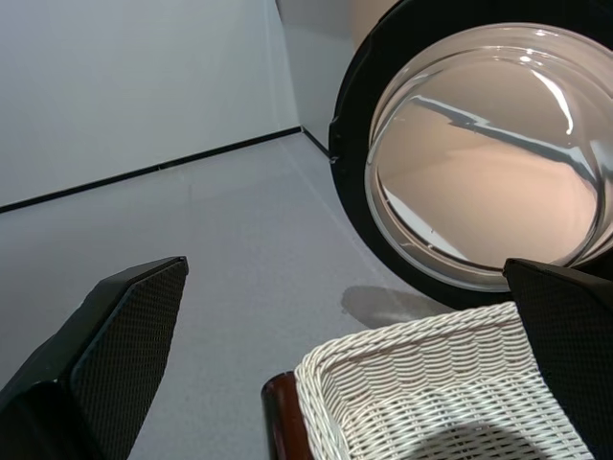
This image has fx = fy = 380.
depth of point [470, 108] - 367 mm.
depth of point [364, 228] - 560 mm.
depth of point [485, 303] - 442 mm.
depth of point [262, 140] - 1849 mm.
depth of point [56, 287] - 1158 mm.
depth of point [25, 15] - 1387 mm.
